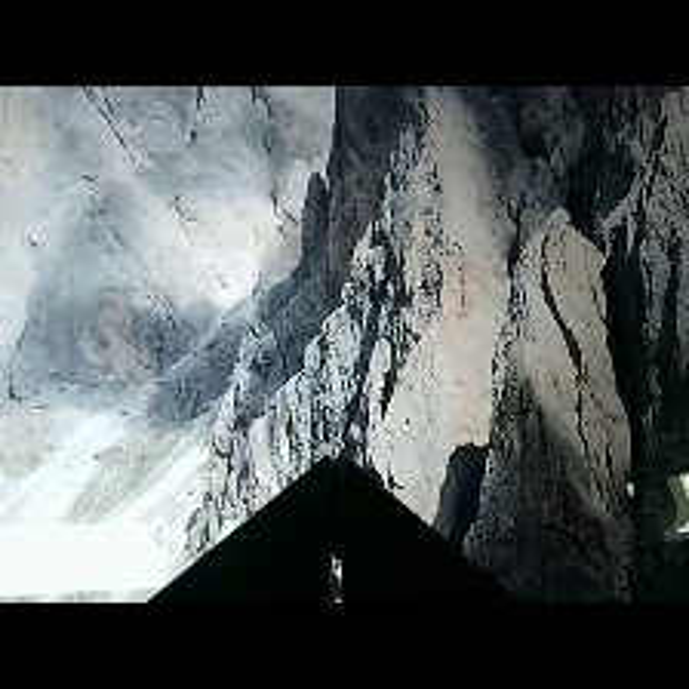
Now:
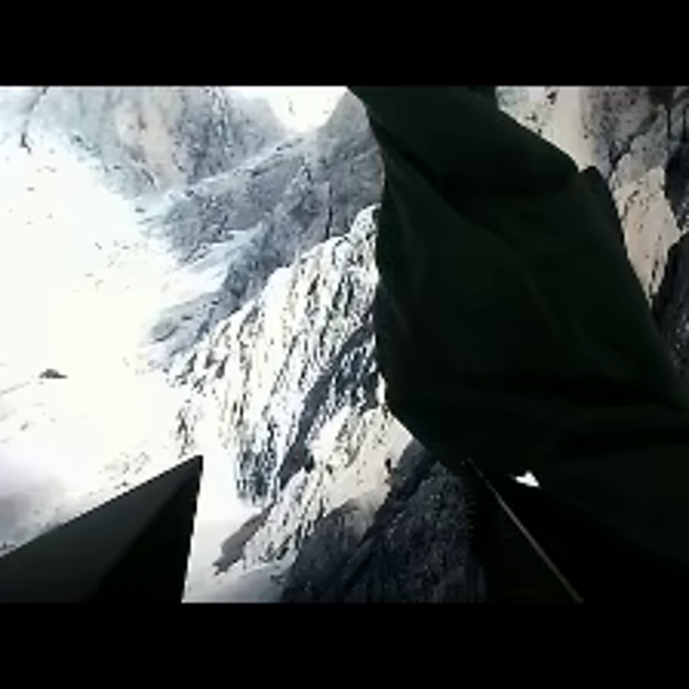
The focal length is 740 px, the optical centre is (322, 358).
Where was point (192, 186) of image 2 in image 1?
[160, 377]
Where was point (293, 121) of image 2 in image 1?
[228, 293]
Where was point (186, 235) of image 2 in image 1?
[168, 420]
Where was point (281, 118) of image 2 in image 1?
[217, 295]
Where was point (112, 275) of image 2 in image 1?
[117, 476]
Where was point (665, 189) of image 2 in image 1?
[572, 226]
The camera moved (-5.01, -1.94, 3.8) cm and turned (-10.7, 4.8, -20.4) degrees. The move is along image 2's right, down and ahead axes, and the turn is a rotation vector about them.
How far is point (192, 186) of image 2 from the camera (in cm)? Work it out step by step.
Same point in image 1: (160, 377)
Lens distortion: small
Without the rotation = (160, 377) rotated by (10.7, -4.8, 20.4) degrees = (120, 168)
Disparity in x = 120 - 192 = -72 px
Pixels from centre = 120 - 322 = -202 px
Depth = (focal length * move right - pixels from centre * move ahead) / disparity = (740 * (-5.01) - (-202) * 3.8) / (-72) = (-3707.4 - (-767.6)) / (-72) = -2939.8 / (-72) = 40.8 cm
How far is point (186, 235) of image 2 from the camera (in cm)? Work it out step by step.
Same point in image 1: (168, 420)
Lens distortion: small
Without the rotation = (168, 420) rotated by (10.7, -4.8, 20.4) degrees = (114, 213)
Disparity in x = 114 - 186 = -72 px
Pixels from centre = 114 - 322 = -208 px
Depth = (focal length * move right - pixels from centre * move ahead) / disparity = (740 * (-5.01) - (-208) * 3.8) / (-72) = (-3707.4 - (-790.4)) / (-72) = -2917 / (-72) = 40.5 cm
